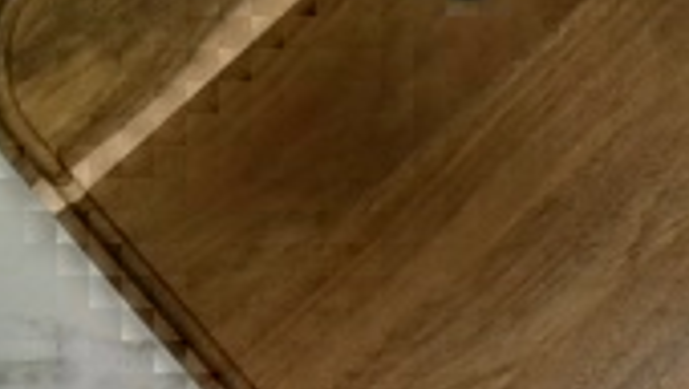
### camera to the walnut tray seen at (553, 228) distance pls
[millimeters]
453 mm

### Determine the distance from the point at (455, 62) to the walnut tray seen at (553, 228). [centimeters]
7.2 cm

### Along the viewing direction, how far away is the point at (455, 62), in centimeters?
46.8 cm

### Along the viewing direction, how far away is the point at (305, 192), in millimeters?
470 mm

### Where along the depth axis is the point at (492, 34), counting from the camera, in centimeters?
46.7 cm

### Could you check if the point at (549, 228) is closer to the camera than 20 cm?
no

